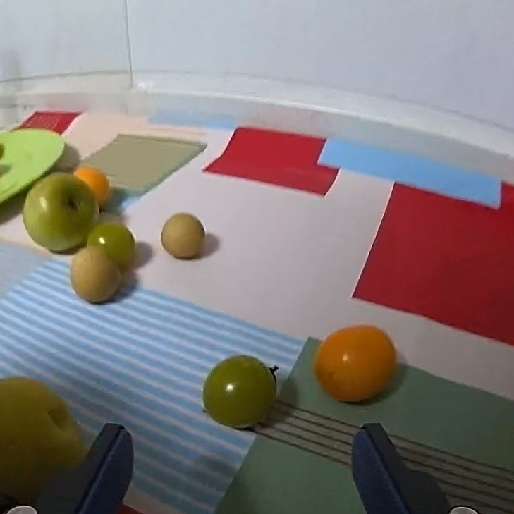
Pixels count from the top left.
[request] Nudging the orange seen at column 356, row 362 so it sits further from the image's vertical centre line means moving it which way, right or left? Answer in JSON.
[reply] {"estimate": "right"}
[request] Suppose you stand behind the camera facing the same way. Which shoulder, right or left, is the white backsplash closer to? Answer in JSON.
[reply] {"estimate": "right"}
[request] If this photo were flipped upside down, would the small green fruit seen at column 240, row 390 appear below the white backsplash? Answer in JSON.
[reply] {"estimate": "no"}
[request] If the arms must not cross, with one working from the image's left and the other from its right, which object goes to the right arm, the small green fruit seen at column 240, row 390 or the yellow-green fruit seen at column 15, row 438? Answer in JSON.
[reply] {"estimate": "the small green fruit"}
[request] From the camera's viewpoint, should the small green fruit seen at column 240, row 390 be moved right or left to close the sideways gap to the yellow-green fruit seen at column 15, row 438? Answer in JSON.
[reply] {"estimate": "left"}
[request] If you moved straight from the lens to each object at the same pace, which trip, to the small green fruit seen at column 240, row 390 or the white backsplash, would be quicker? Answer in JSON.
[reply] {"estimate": "the small green fruit"}
